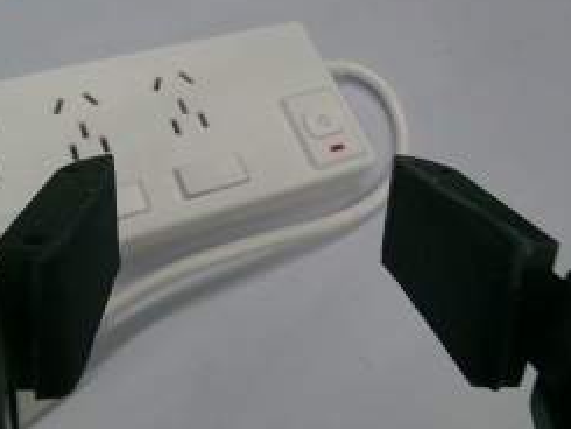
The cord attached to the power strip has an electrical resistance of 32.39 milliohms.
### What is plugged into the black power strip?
Nothing visible; the strip is white.

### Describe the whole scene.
A white power strip with its cord curving around it lies on a plain, pale surface. Two dark gripper fingers reach in from the left and right sides of the view.

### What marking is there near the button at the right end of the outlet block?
There is a small red mark just below the button.

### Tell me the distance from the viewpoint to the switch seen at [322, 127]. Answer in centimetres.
22.9 cm

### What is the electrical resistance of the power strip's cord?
The cord's electrical resistance is 32.39 milliohms.

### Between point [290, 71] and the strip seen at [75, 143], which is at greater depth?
Point [290, 71]

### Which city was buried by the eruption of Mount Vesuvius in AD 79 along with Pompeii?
Herculaneum was buried along with Pompeii.

